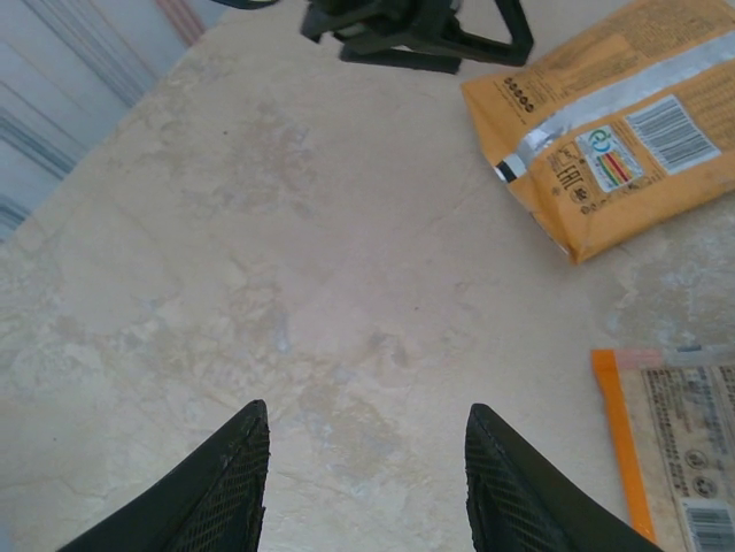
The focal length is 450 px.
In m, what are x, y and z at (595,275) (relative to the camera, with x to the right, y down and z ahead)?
(0.131, 0.001, 0.256)

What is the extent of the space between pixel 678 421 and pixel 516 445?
0.181m

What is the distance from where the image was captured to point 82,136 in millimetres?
514

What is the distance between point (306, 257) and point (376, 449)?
14.0cm

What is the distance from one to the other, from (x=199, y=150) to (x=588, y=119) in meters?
0.321

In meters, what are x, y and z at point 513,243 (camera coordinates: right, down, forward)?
(0.092, -0.019, 0.280)

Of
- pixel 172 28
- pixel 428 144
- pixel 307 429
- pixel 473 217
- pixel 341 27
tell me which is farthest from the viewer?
pixel 172 28

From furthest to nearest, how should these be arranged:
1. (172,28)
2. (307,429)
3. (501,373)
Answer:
(172,28) > (307,429) > (501,373)

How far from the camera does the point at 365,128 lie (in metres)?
0.361

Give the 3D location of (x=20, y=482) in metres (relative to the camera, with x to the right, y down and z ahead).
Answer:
(-0.243, 0.147, 0.317)

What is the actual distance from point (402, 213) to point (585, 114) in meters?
0.126

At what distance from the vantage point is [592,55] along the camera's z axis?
0.911 feet

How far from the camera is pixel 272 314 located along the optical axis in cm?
31.2

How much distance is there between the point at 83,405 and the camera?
12.95 inches

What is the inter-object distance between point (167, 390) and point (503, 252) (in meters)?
0.244

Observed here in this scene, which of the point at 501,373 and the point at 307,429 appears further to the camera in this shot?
the point at 307,429

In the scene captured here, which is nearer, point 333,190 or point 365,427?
point 365,427

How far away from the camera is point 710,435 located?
201mm

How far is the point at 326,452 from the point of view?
10.23 inches

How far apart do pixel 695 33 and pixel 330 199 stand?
0.250 m

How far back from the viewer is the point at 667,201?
240 millimetres

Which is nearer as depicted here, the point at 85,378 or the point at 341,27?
the point at 341,27

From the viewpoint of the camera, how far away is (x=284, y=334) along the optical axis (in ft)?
0.992
